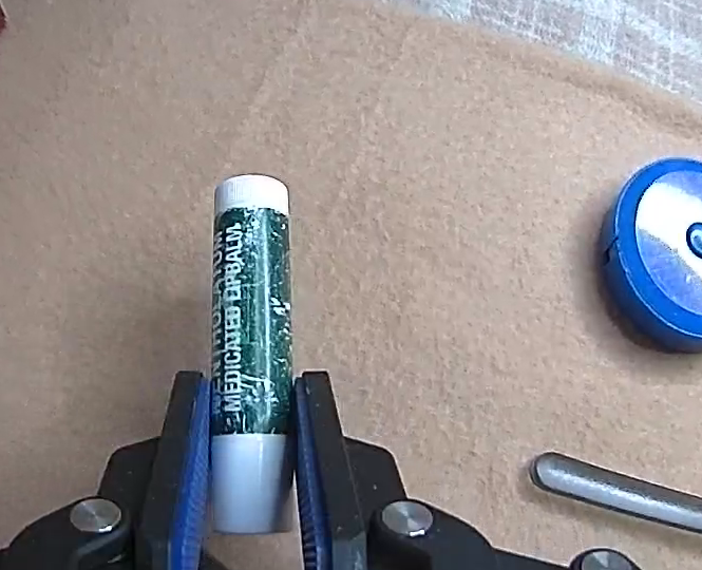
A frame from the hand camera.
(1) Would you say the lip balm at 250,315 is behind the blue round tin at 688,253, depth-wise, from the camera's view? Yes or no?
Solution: no
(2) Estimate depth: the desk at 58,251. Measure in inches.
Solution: 6.4
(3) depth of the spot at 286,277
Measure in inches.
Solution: 4.9
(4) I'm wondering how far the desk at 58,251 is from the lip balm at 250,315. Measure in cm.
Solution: 7.7
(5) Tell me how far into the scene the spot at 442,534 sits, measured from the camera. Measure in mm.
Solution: 80
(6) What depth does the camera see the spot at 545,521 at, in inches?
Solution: 5.4
